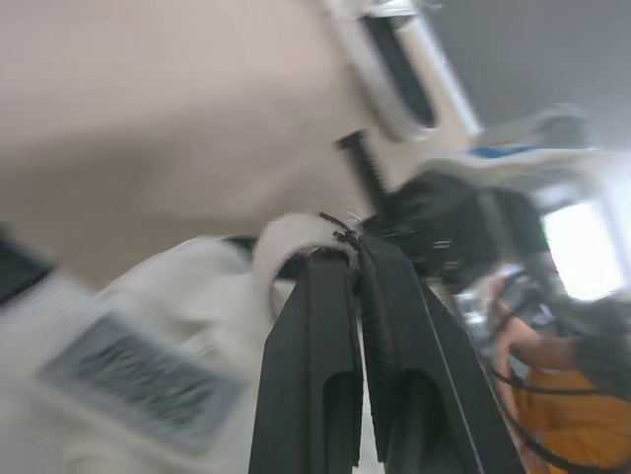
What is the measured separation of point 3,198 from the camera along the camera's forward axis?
116 mm

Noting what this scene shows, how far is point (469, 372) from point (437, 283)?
0.103m

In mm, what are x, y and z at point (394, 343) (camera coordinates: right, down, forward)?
(12, 17, 60)

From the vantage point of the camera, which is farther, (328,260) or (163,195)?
(163,195)

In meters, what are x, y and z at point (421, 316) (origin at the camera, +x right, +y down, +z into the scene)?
(0.017, 0.014, 0.065)

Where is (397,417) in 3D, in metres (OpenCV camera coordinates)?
(0.013, 0.029, 0.062)

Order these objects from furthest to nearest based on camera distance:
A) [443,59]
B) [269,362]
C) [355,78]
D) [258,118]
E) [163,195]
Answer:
1. [443,59]
2. [355,78]
3. [258,118]
4. [163,195]
5. [269,362]

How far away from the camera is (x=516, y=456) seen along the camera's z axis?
5.2 centimetres

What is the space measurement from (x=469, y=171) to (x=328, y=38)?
0.687ft

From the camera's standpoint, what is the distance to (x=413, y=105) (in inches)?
13.47

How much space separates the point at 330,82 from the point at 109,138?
0.185 metres

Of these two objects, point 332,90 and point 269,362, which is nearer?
point 269,362

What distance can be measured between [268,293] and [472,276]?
0.297ft

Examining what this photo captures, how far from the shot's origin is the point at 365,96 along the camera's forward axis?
1.066 ft

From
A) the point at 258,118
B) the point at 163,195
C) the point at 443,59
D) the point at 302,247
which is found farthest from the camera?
the point at 443,59

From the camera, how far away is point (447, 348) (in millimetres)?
62

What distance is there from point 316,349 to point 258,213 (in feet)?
0.448

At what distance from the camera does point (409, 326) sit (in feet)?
0.207

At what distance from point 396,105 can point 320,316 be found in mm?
294

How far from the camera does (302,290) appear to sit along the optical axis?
76 mm

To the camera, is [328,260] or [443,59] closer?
[328,260]

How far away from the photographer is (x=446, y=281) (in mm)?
159

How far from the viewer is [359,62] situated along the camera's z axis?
33.1 centimetres
